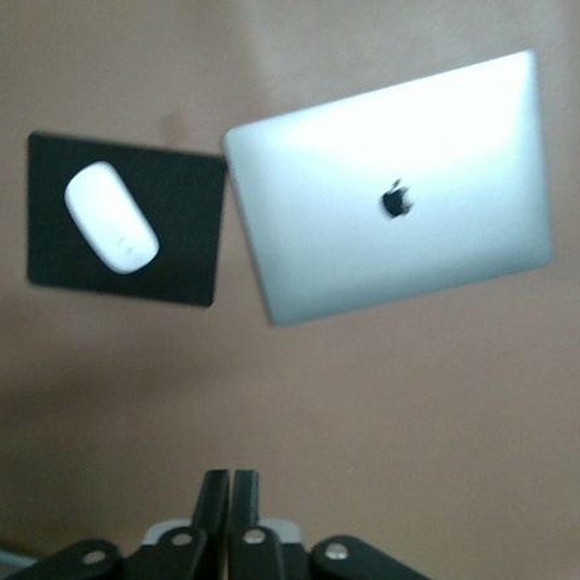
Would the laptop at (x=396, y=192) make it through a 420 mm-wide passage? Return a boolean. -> true
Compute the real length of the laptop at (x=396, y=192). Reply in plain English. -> Lengthwise, the laptop at (x=396, y=192) comes in at around 306 mm.
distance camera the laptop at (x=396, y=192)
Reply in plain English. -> The depth at the laptop at (x=396, y=192) is 502 mm.
